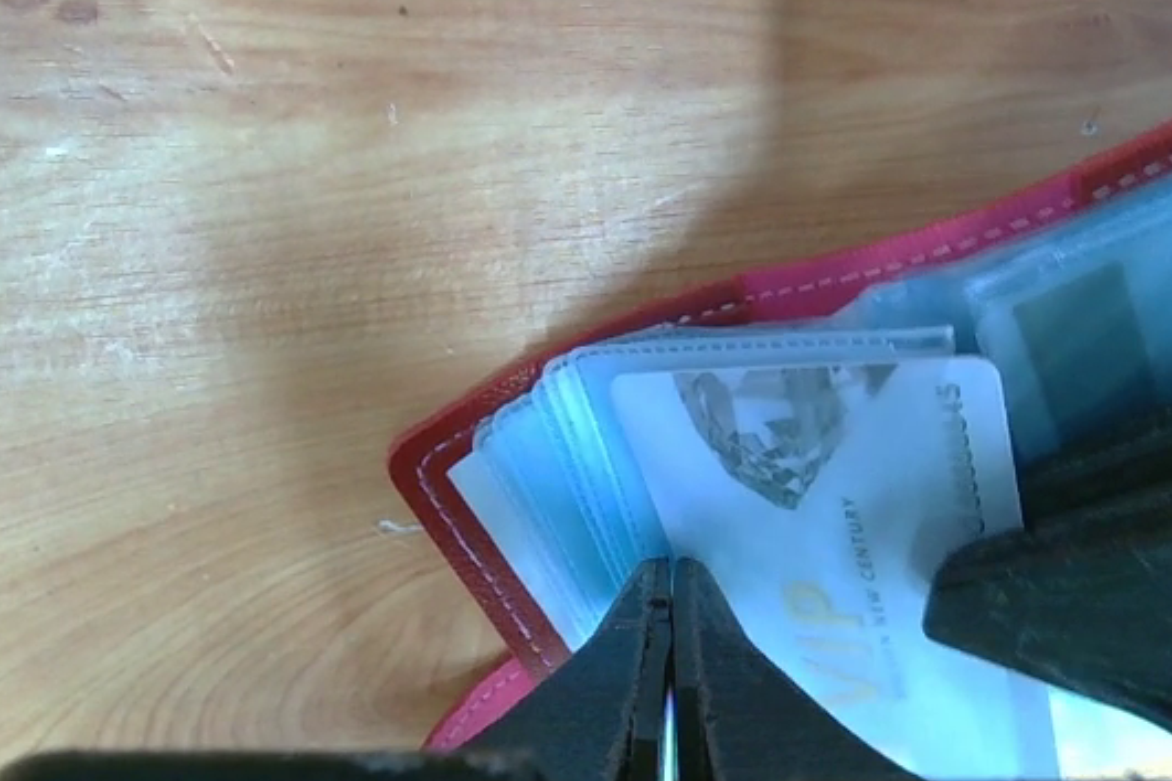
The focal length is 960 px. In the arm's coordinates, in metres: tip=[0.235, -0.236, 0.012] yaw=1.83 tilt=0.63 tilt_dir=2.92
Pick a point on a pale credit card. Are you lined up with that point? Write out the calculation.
Pale credit card: pixel (826, 468)
Going straight down, the gripper lands at: (652, 557)
Gap right in the image ≈ 0.016 m
Gap up in the image ≈ 0.024 m
Image right, in the arm's axes = (cos(yaw), sin(yaw)) = (cos(1.83), sin(1.83)) = (-0.256, 0.967)
Image up, in the arm's axes = (-sin(yaw), cos(yaw)) = (-0.967, -0.256)
Move = gap right * image right + gap up * image up = 0.016 * (-0.256, 0.967) + 0.024 * (-0.967, -0.256) = (-0.027, 0.009) m
Target = tip + move = (0.235, -0.236) + (-0.027, 0.009) = (0.208, -0.227) m
Length of the move = sqrt((-0.027)^2 + 0.009^2) = 0.028 m
Lined up (within 0.02 m)? 0.028 >= 0.02, so no
